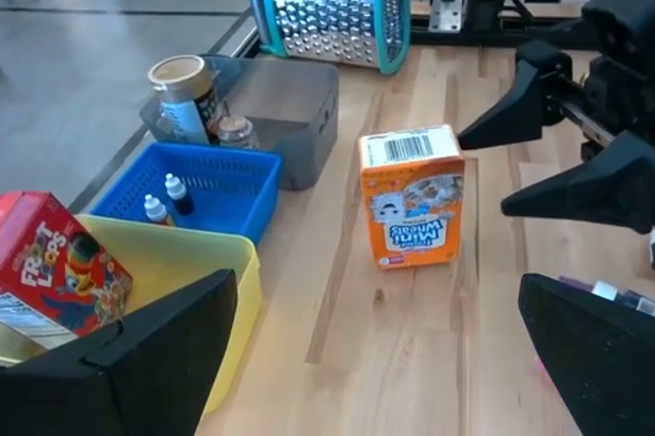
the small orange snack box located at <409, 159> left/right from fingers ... right: 3.4 centimeters
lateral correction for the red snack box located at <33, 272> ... left
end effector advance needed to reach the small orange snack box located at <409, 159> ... 17.3 centimeters
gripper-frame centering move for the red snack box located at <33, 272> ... left: 21.8 centimeters, down: 6.8 centimeters
